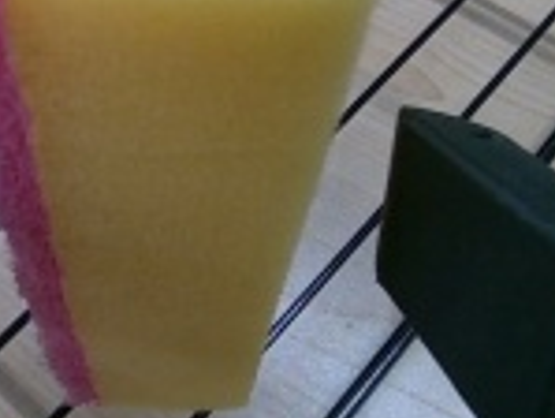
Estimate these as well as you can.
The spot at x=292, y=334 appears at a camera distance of 7.4 in.
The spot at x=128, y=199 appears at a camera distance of 2.8 in.
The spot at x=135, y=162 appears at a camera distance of 2.6 in.
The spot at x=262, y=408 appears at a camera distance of 7.1 in.
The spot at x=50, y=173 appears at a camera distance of 2.6 in.
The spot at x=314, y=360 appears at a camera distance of 7.3 in.
